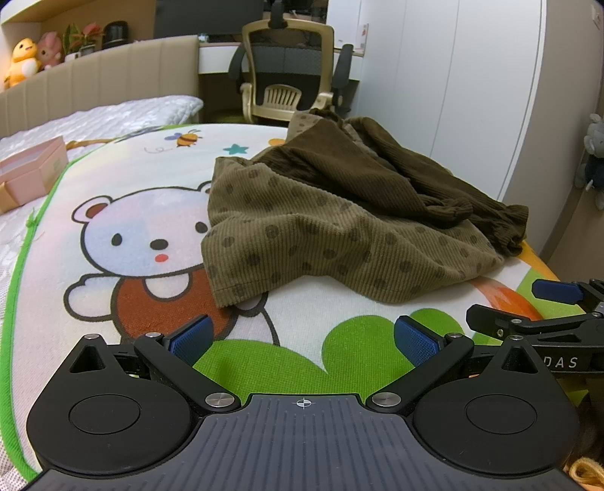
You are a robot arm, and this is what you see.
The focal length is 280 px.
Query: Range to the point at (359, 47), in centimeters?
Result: About 129.6 cm
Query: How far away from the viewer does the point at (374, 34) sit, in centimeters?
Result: About 114.3 cm
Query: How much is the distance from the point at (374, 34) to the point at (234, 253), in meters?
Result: About 1.562 m
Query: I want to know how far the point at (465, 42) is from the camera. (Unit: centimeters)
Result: About 62.7 cm
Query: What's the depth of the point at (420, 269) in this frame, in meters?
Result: About 0.200 m
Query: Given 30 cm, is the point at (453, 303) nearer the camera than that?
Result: Yes
